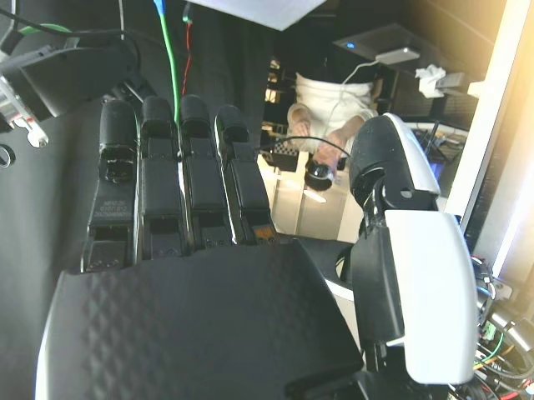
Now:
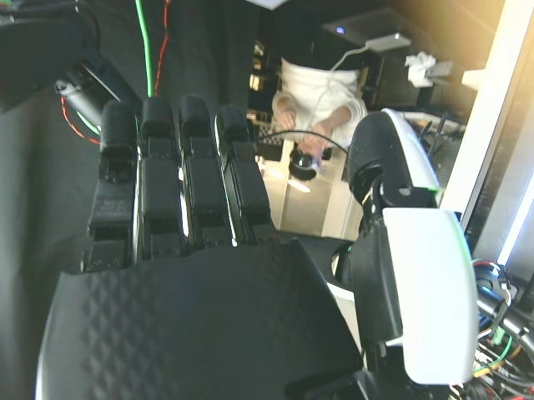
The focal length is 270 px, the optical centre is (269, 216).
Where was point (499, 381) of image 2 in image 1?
[493, 376]
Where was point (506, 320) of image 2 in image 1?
[495, 316]
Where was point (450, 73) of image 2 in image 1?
[461, 84]
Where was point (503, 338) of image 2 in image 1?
[495, 335]
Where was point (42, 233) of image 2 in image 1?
[72, 233]
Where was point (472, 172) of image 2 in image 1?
[471, 177]
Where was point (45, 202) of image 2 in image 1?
[75, 204]
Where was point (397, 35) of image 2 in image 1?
[406, 49]
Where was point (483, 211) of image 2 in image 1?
[480, 214]
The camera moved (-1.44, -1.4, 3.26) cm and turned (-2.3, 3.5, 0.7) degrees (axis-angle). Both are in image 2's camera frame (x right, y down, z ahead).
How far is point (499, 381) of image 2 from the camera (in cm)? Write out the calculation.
Same point in image 1: (493, 376)
Lens distortion: too large to triangulate
Estimated depth ≈ 27.4 cm
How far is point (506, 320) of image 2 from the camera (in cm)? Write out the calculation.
Same point in image 1: (495, 316)
Lens distortion: too large to triangulate
Estimated depth ≈ 24.6 cm
